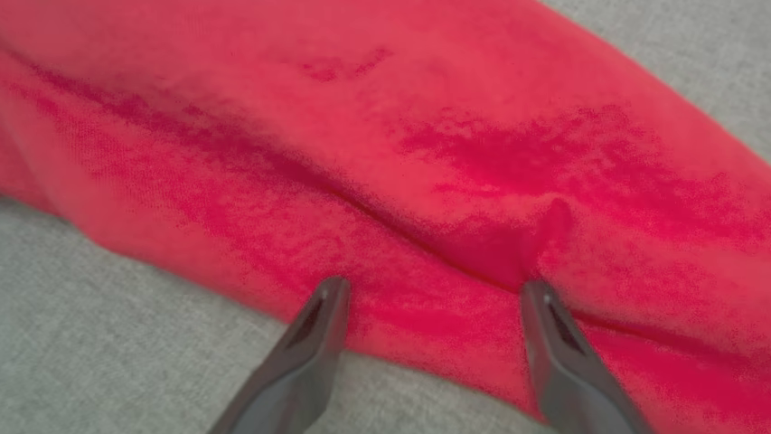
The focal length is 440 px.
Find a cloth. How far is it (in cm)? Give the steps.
Pixel: (496, 173)
Edges: (440, 376), (593, 35)
Span in the image = √((593 − 440)² + (376 − 35)²) = 374 px
Physical span ≈ 9.0 cm
Distance = focal length × physical span ÷ span in the image = 440 × 9.0 ÷ 374 = 10.6 cm
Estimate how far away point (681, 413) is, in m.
0.091
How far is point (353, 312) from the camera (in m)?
0.106
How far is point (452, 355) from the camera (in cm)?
9.8
